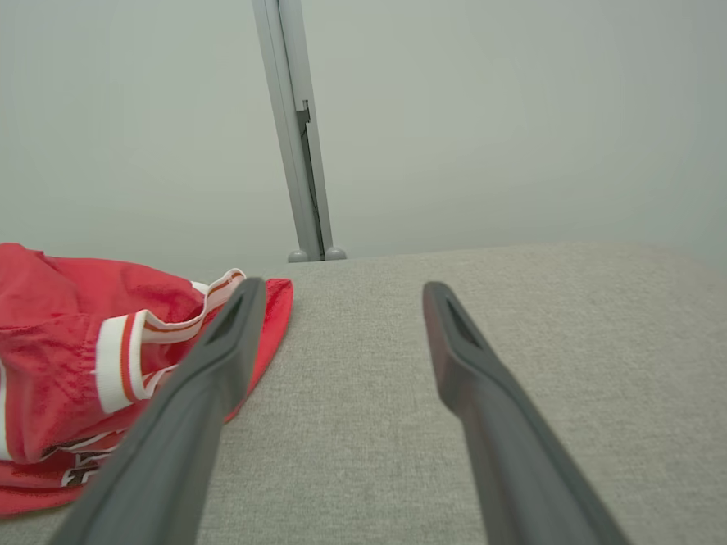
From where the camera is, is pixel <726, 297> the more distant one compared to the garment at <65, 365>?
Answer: Yes.
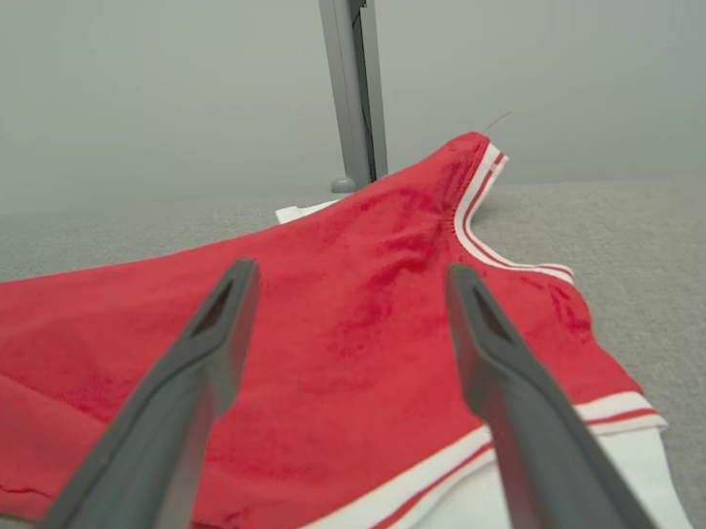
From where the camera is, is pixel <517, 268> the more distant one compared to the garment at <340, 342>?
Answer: Yes.
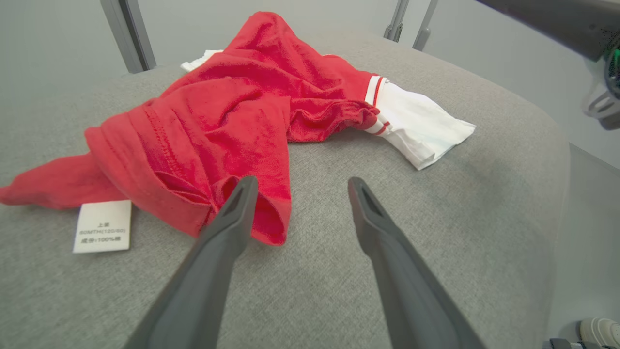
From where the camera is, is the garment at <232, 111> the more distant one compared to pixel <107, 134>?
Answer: Yes.
